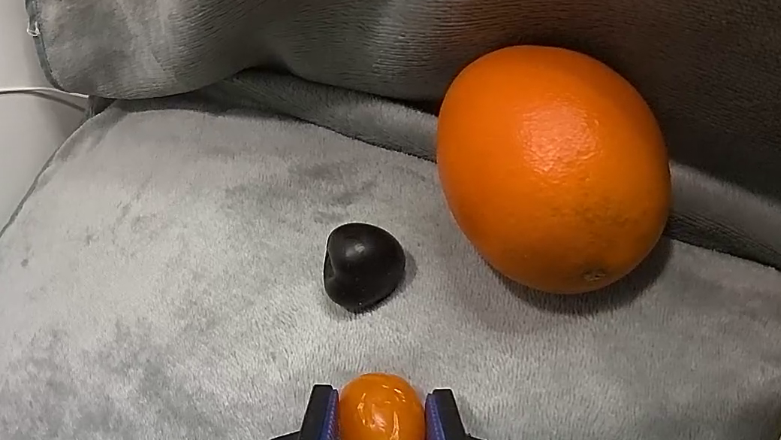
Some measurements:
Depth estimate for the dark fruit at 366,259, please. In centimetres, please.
About 13.8 cm

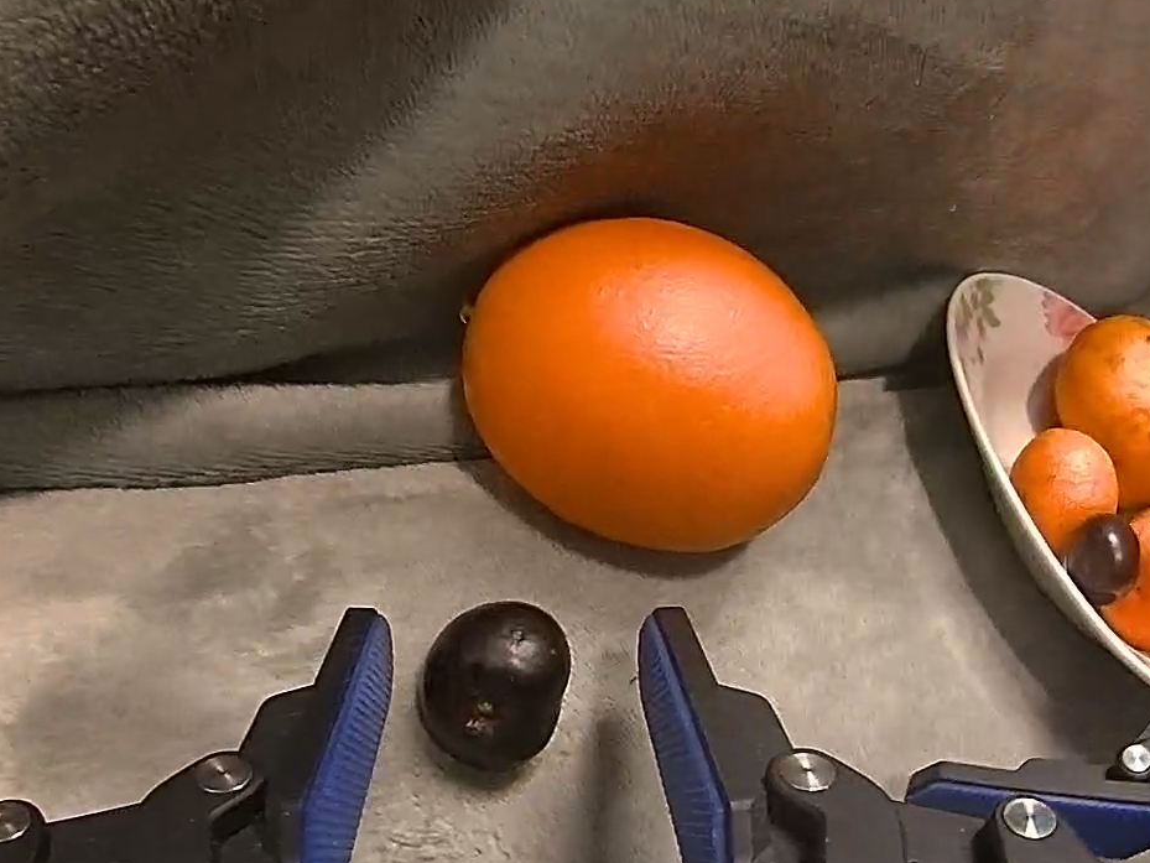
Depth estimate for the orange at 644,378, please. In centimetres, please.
About 12.5 cm

